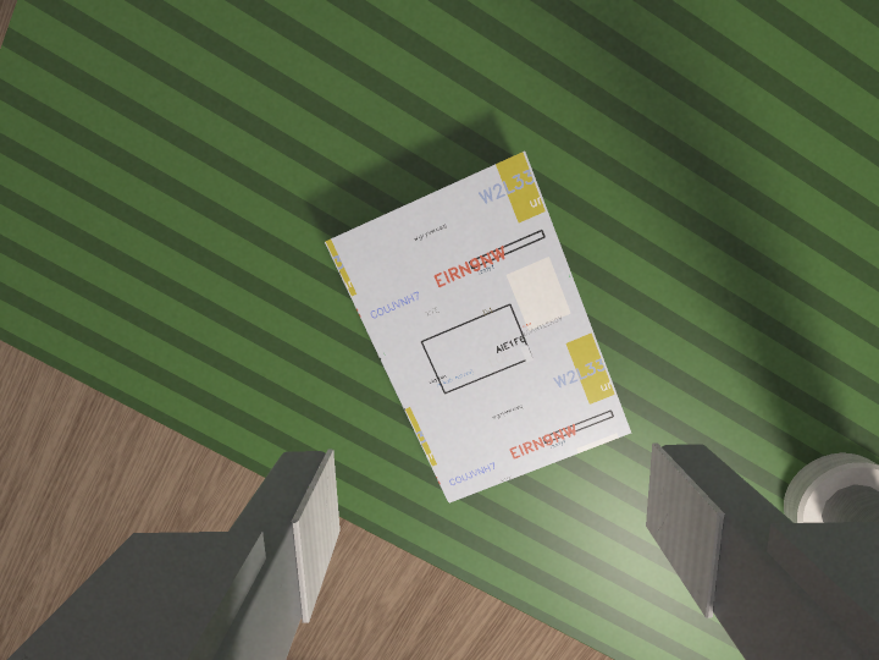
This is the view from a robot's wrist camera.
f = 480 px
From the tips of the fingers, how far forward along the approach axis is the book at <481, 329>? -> 24.8cm.
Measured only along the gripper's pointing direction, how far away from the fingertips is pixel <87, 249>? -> Around 28.4cm to go.
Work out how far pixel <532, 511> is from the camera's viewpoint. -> 43.5cm or so.
